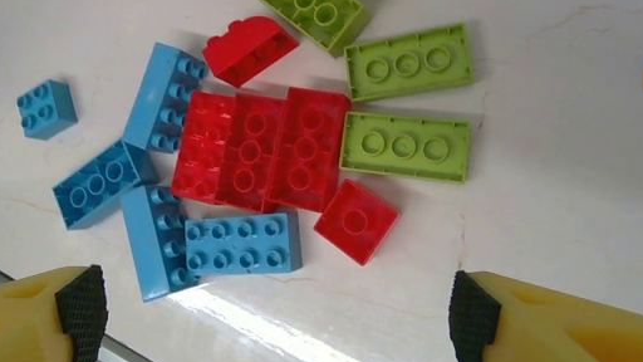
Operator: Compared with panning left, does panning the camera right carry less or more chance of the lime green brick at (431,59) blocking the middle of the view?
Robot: more
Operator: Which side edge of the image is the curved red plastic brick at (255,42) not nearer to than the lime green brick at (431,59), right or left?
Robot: right
